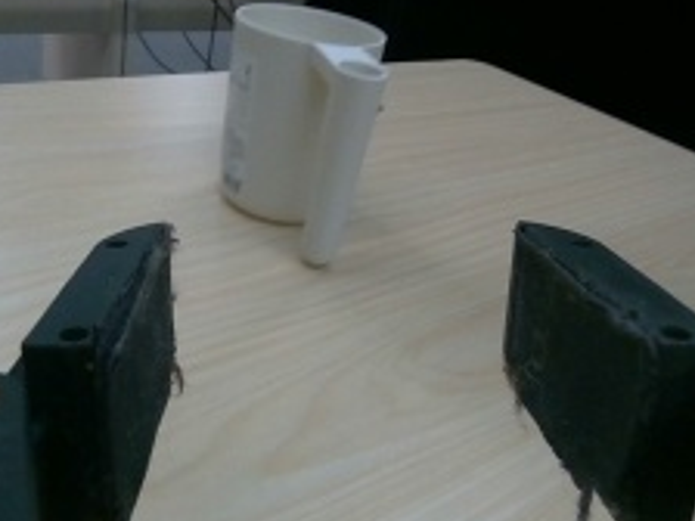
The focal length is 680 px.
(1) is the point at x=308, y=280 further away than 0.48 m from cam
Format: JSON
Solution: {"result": false}
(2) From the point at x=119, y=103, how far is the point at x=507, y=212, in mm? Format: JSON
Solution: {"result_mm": 265}
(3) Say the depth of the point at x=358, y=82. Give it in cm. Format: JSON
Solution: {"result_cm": 26.7}
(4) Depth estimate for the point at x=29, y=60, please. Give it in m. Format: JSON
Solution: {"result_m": 2.040}
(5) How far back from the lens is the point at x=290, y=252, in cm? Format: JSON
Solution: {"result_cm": 33.0}
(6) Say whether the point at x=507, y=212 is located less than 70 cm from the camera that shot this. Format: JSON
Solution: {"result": true}
